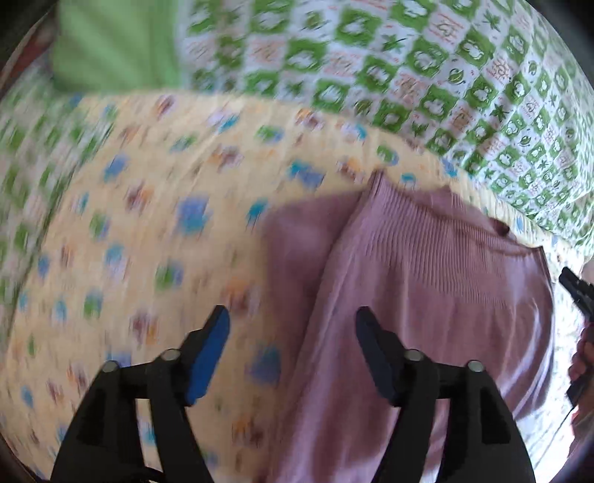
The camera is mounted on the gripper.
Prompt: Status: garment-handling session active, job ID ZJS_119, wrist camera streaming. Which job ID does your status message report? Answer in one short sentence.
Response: The job ID is ZJS_119.

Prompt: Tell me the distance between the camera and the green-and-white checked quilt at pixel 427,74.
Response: 17.2 centimeters.

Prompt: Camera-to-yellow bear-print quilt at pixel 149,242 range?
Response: 17.6 centimeters.

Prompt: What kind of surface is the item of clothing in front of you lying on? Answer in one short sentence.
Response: It is lying on pale yellow fabric with a colourful cartoon-like print.

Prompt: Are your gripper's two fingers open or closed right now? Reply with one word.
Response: Open

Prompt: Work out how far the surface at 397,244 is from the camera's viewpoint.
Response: 18.2 centimeters.

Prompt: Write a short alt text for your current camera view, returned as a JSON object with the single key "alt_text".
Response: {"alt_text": "Two dark gripper fingers reach toward a mauve knitted garment lying on pale yellow patterned fabric, with green-and-white checked fabric behind it."}

